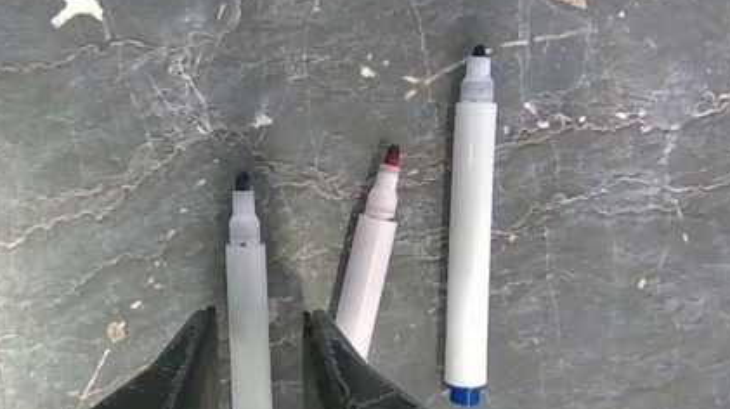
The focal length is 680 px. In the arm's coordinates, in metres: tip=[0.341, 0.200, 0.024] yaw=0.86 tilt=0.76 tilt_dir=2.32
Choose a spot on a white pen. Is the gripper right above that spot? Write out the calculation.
White pen: pixel (247, 279)
Where the gripper would land: (257, 326)
Error right in the picture ≈ -0.002 m
Error up in the picture ≈ 0.010 m
Picture right, in the arm's axes = (cos(yaw), sin(yaw)) = (cos(0.86), sin(0.86)) = (0.652, 0.758)
Picture up, in the arm's axes = (-sin(yaw), cos(yaw)) = (-0.758, 0.652)
Move = error right × picture right + error up × picture up = -0.002 × (0.652, 0.758) + 0.010 × (-0.758, 0.652) = (-0.009, 0.005) m
Goal = tip + move = (0.341, 0.200) + (-0.009, 0.005) = (0.332, 0.205) m
Length of the move = √((-0.009)² + 0.005²) = 0.010 m
Lined up (within 0.02 m)? 0.010 < 0.02, so yes
